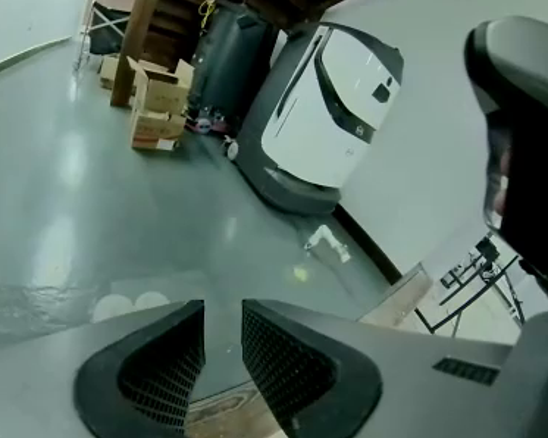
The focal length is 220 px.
[request] What's the camera depth reading for the surface at (229, 49)? No need to be exact.
[reply] The camera is separated from the surface at (229, 49) by 1322 millimetres.
[request] Along the viewing direction, how far away is the point at (109, 306)? No need to be exact.
[reply] Along the camera's viewing axis, the point at (109, 306) is 501 millimetres out.
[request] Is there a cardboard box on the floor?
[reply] Yes, there is.
[request] How far back from the lens is the big white machine at (328, 118)? No need to be exact.
[reply] The camera sees the big white machine at (328, 118) at a depth of 1059 millimetres.
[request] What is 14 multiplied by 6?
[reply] 14 multiplied by 6 is 84.
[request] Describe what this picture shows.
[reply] A tilted view past two black gripper fingers shows a shiny grey-green floor with a large white and dark grey machine by a white wall, some cardboard boxes and a crumpled white item on the floor.
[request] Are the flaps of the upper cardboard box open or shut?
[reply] Open
